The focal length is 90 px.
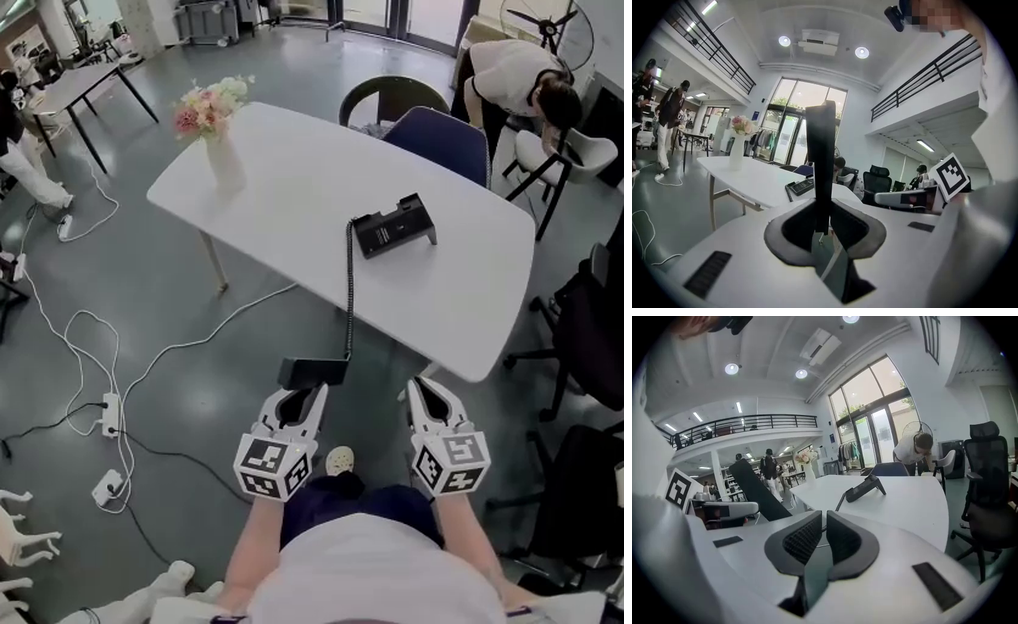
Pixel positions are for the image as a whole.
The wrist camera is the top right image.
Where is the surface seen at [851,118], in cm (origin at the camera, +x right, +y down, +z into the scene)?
(124.8, -158.7, 378.5)

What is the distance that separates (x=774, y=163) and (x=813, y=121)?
4.25 metres

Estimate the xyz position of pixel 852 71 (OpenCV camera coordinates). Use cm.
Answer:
(136.0, -376.1, 317.5)

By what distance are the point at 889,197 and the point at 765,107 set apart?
4908 millimetres

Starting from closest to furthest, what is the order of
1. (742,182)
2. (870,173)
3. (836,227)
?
(836,227), (742,182), (870,173)

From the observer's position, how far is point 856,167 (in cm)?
373.5

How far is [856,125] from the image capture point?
3785 mm

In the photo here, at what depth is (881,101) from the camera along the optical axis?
3.06 metres

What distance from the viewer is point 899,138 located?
3304 millimetres

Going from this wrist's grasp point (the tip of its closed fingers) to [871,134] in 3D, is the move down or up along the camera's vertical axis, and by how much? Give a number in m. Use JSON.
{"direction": "up", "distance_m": 0.912}

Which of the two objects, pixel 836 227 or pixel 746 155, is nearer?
pixel 836 227

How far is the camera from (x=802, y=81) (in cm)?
394.4

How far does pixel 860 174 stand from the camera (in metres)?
3.74

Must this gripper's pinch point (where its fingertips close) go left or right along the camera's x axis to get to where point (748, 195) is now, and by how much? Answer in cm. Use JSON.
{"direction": "left", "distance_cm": 31.7}

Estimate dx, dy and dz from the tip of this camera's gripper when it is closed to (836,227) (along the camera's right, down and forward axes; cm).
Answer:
(0.7, 2.7, -2.7)

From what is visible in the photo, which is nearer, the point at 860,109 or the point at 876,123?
the point at 876,123

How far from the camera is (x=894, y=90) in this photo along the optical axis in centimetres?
236.0

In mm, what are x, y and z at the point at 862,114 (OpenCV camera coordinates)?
(1827, -1875, 3803)

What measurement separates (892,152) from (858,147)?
1.91m

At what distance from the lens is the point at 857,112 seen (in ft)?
12.46

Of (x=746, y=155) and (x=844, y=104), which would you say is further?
(x=844, y=104)

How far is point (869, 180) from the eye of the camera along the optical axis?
1.30m

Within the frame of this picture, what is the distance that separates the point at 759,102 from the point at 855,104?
449.1cm

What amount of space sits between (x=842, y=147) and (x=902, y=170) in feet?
11.66

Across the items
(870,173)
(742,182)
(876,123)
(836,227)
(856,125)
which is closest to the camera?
(836,227)

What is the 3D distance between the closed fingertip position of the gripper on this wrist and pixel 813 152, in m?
0.06

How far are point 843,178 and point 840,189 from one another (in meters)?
1.26
